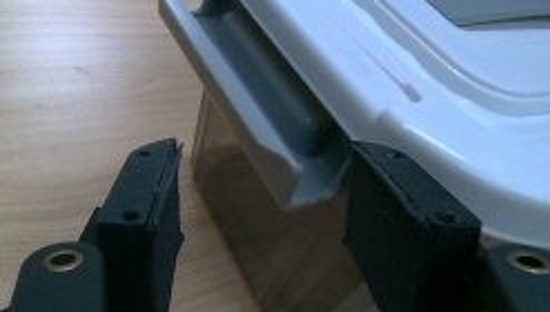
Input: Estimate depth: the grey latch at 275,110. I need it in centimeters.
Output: 15.6 cm.
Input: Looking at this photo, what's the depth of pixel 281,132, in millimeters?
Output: 149 mm.
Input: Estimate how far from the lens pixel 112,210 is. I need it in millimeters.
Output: 76 mm.
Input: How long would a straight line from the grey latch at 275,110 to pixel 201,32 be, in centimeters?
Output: 4.5 cm.
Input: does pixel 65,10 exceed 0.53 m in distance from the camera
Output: No.
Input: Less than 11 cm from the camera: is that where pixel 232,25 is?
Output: No.
